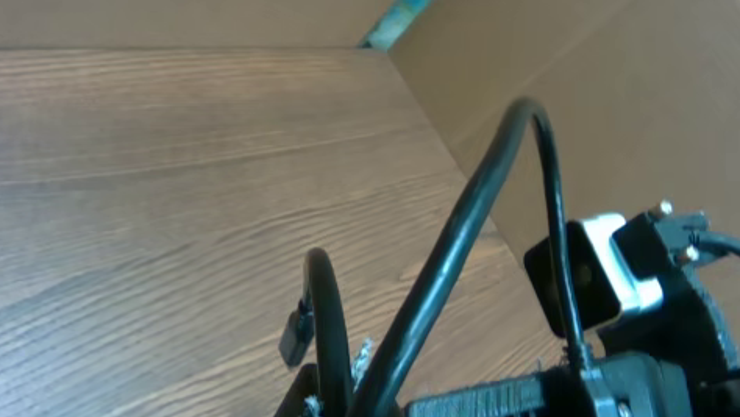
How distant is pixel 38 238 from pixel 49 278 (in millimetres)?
39

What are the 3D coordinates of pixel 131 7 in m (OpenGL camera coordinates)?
(-0.257, 0.217, -0.537)

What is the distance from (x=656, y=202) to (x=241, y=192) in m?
0.527

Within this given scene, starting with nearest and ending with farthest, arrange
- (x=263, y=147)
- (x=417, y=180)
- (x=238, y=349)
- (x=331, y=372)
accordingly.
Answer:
1. (x=331, y=372)
2. (x=238, y=349)
3. (x=263, y=147)
4. (x=417, y=180)

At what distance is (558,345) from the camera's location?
2.552 feet

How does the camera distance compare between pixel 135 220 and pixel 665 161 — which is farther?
pixel 665 161

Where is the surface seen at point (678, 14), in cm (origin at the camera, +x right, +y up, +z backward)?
(36.5, 22.9, -61.1)

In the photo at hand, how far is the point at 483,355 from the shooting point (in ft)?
2.213

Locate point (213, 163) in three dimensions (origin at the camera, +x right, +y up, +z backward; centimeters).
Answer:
(-18.0, 5.2, -57.5)

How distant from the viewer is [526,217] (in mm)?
799

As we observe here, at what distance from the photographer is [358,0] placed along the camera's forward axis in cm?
74.9

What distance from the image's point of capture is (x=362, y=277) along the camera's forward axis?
0.621 m

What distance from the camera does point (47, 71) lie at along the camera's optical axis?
1.674 ft

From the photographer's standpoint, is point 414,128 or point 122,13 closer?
point 122,13

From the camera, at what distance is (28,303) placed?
400 mm

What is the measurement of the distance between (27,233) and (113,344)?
0.122 m

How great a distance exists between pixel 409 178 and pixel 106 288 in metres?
0.456

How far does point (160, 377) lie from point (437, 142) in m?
0.582

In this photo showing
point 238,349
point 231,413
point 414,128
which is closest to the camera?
point 231,413

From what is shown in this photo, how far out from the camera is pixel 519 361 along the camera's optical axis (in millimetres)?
709

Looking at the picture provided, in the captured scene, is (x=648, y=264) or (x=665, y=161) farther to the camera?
(x=665, y=161)

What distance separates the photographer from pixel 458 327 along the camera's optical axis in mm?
674

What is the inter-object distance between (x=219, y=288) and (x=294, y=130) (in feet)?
0.846
